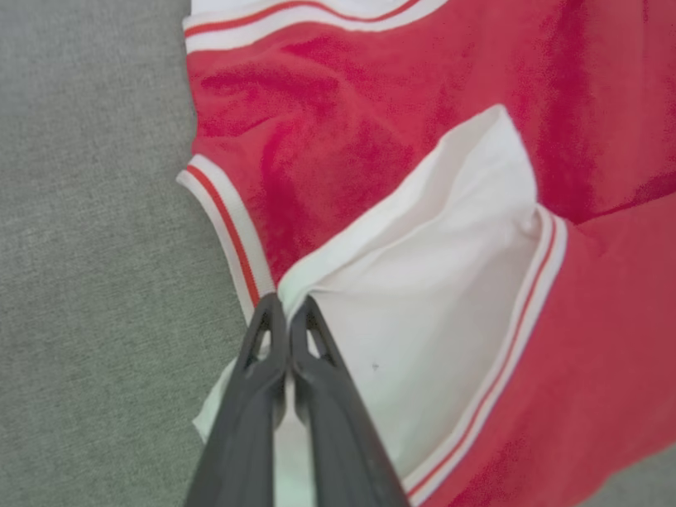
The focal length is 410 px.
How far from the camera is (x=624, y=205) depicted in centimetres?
21.1

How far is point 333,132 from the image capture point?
7.36 inches

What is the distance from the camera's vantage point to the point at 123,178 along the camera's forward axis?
18.4 cm

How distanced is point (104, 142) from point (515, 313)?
0.671 ft

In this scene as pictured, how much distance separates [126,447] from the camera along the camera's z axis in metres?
0.163

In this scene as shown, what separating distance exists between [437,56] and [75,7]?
19.5cm

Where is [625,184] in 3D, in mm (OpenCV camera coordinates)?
(137, -33, 208)

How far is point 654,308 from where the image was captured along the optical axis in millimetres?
203

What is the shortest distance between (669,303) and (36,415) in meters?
0.290

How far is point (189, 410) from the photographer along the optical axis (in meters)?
0.168

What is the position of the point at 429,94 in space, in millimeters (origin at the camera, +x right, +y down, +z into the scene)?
(43, -76, 198)

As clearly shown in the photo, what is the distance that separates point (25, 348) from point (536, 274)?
226mm

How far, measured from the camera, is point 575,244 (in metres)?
0.197

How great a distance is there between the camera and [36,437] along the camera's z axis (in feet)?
0.522

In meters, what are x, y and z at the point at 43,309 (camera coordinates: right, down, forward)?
(-0.130, 0.025, 0.168)

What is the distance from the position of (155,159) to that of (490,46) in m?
0.175

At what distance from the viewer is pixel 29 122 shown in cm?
18.5

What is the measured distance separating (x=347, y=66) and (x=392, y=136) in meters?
0.042
